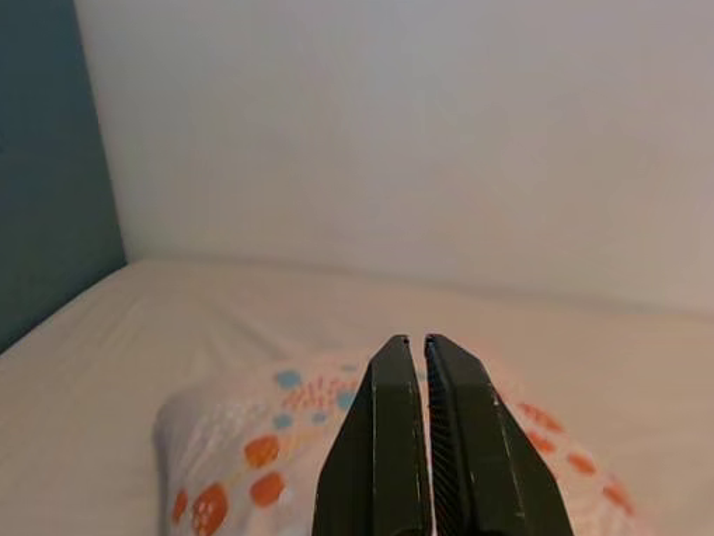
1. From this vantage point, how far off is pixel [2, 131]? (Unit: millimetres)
748 mm.
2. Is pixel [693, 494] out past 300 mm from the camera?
Yep.
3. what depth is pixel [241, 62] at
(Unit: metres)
0.877 m.
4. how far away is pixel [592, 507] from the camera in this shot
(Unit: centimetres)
38.3 cm.
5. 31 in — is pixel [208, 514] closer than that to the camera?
Yep.
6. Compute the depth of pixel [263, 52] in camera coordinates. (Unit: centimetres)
86.7 cm.
